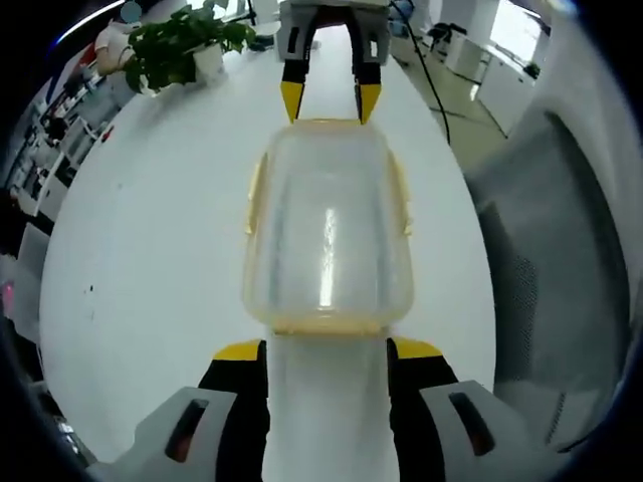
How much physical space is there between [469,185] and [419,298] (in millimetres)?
193

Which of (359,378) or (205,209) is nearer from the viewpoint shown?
(359,378)

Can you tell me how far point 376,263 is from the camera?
0.660ft

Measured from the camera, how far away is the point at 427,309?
0.186m

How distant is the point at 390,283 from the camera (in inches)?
7.64

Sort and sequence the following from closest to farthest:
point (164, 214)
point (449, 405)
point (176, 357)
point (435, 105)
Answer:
point (449, 405), point (176, 357), point (164, 214), point (435, 105)

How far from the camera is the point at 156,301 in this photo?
18.6cm

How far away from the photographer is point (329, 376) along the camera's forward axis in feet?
0.537

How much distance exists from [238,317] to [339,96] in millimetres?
379

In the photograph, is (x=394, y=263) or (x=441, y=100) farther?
(x=441, y=100)

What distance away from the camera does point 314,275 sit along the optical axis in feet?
0.645

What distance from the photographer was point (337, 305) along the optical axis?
0.185 meters

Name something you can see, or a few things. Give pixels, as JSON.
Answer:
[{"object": "white table", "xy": [141, 251]}, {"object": "yellow strip", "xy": [327, 326]}, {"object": "clear plastic container", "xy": [328, 226]}, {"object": "grey mesh chair", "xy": [548, 251]}, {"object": "potted plant", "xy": [176, 45]}]

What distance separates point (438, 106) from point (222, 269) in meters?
2.317

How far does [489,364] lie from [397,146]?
307mm

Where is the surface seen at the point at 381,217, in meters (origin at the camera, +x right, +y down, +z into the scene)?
(0.058, -0.026, 0.221)

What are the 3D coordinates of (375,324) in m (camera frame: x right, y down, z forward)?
(0.044, 0.076, 0.181)

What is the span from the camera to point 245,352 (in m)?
0.082
